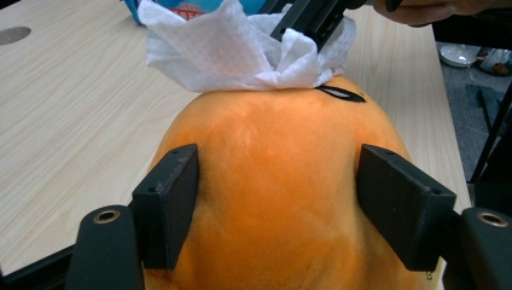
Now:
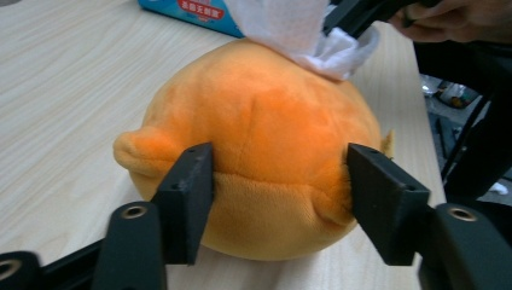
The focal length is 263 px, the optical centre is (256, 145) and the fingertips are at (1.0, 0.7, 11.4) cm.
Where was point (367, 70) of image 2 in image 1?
[375, 55]
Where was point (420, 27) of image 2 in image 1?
[412, 7]
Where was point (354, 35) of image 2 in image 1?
[320, 31]
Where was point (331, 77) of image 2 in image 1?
[298, 88]
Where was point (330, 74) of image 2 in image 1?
[293, 86]
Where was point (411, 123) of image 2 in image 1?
[426, 110]
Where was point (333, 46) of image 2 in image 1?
[290, 50]
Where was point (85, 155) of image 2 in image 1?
[81, 182]
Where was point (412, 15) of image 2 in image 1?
out of view
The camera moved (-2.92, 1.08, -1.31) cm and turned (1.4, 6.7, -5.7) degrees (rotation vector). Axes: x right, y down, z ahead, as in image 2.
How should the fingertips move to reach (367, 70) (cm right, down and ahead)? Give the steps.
Match in image 1: (375, 55)
Lens distortion: small
Corrected for the turn = (375, 55) rotated by (-1.4, -6.7, 5.7) degrees = (346, 76)
Shift in x = 346 − 367 = -21 px
Pixels from centre = 346 − 256 = 90 px
Depth = (focal length × move right − pixels from centre × move ahead) / shift = (263 × (-2.92) − 90 × (-1.31)) / (-21) = (-767.96 − (-117.9)) / (-21) = -650.06 / (-21) = 31.0 cm
Right of the camera = (x − centre x) × depth / focal length = (367 − 256) × 31.0 / 263 = 13.1 cm
Down from the camera = (y − centre y) × depth / focal length = (70 − 145) × 31.0 / 263 = -8.8 cm
Offset = (right, down, depth) − fingertips = (13.1, -8.8, 31.0) − (1.0, 0.7, 11.4) = (12.1, -9.5, 19.6) cm
If I closed now, would that point be between the fingertips? no
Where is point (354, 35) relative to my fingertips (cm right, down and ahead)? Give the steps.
Match in image 1: (320, 31)
Lens distortion: small
Corrected for the turn = (320, 31) rotated by (-1.4, -6.7, 5.7) degrees = (298, 46)
Shift in x = 298 − 354 = -56 px
Pixels from centre = 298 − 256 = 42 px
Depth = (focal length × move right − pixels from centre × move ahead) / shift = (263 × (-2.92) − 42 × (-1.31)) / (-56) = (-767.96 − (-55.02)) / (-56) = -712.94 / (-56) = 12.7 cm
Right of the camera = (x − centre x) × depth / focal length = (354 − 256) × 12.7 / 263 = 4.7 cm
Down from the camera = (y − centre y) × depth / focal length = (35 − 145) × 12.7 / 263 = -5.3 cm
Offset = (right, down, depth) − fingertips = (4.7, -5.3, 12.7) − (1.0, 0.7, 11.4) = (3.7, -6.0, 1.3) cm
If I closed now, would that point be between the fingertips? no
